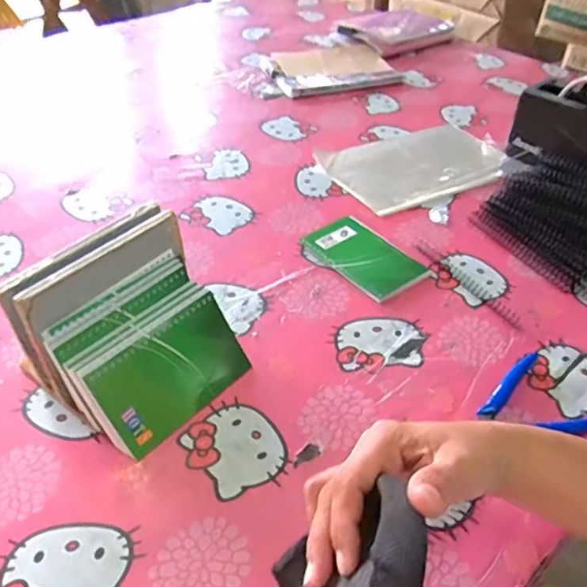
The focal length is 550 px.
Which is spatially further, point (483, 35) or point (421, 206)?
point (483, 35)

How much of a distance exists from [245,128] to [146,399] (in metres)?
0.546

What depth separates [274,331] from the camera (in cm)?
53.6

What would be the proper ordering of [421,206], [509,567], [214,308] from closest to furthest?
[509,567] < [214,308] < [421,206]

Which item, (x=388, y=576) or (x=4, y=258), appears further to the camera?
(x=4, y=258)

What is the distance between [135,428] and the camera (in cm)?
42.6

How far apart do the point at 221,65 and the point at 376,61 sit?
0.932 feet

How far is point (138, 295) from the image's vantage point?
0.457 meters

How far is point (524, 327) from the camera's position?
1.781 ft

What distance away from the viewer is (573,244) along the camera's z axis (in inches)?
23.86

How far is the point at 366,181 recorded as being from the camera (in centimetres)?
74.5

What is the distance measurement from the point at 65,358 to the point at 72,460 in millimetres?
83

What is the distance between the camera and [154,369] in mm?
441

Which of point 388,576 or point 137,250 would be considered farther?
point 137,250

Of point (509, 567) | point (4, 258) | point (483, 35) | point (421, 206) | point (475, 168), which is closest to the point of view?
point (509, 567)

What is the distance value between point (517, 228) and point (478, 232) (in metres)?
0.043

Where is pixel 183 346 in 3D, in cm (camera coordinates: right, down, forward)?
(-9.1, 4.5, 45.9)

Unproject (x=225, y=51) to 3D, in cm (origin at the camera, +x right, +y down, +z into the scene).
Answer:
(-13.0, -46.0, 111.1)

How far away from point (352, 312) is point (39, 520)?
12.88 inches

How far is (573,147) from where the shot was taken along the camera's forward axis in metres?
0.742

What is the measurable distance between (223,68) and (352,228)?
0.554 meters

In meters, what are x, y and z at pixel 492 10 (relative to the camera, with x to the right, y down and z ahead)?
(0.742, -1.042, 2.152)

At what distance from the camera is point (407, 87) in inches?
39.22
